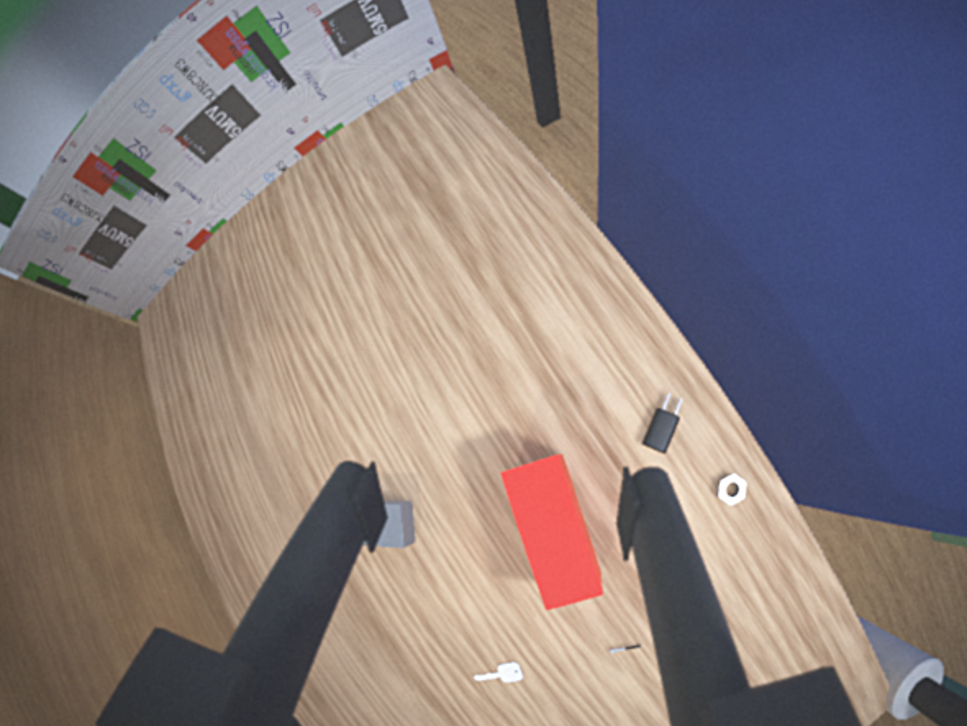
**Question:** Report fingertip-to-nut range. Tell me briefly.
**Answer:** Estimated at 13.7 inches.

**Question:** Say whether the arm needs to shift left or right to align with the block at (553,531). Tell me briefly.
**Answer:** My answer: right.

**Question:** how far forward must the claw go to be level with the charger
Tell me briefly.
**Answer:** 10.0 inches along the approach axis.

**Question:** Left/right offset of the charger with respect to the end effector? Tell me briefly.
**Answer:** Estimate: 4.9 inches right.

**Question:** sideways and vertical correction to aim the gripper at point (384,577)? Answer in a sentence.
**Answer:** Move 6.0 inches left and 11.5 inches down.

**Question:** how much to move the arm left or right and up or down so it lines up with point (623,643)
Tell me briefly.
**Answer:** 3.8 inches right and 12.7 inches down, then it's aligned.

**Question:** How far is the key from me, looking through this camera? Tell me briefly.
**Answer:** Maybe 14.3 inches.

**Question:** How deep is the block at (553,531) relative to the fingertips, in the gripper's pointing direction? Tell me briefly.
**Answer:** Around 6.6 inches to go.

